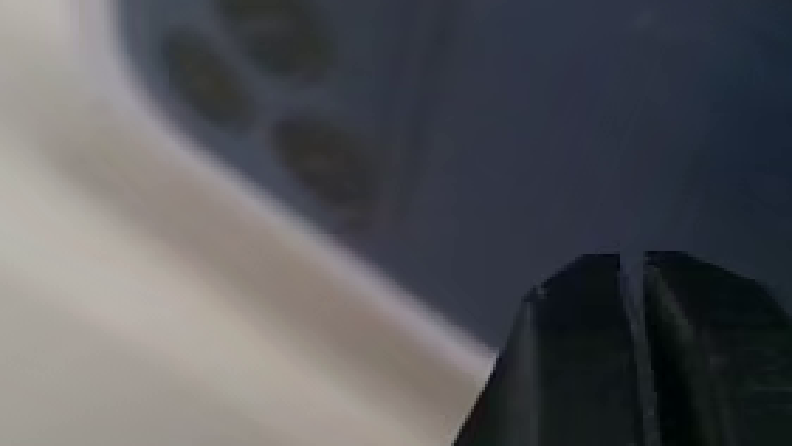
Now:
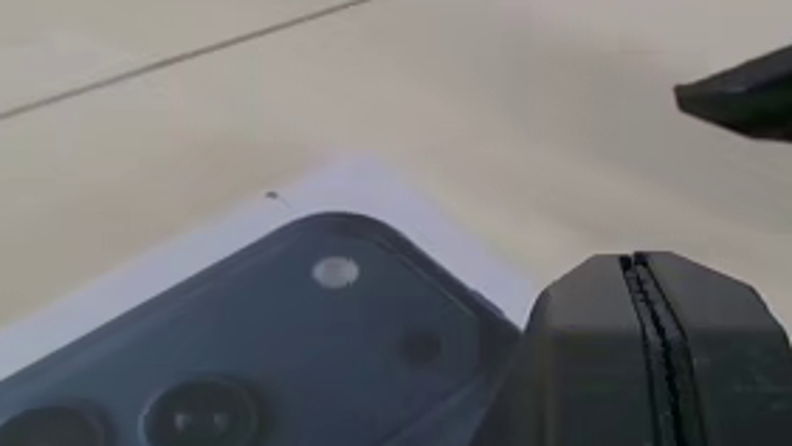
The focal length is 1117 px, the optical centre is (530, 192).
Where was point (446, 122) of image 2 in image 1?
out of view
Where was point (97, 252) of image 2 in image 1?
out of view
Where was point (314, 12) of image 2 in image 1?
out of view
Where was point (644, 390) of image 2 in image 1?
on the gripper
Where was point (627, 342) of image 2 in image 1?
on the gripper
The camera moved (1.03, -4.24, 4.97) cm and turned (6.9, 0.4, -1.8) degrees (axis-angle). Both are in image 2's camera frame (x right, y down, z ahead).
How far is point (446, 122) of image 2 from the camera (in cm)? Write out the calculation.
Same point in image 1: out of view, so can't triangulate
Depth by eye: about 32.6 cm
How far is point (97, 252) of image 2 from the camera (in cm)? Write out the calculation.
Same point in image 1: out of view, so can't triangulate
Depth by eye: about 22.9 cm
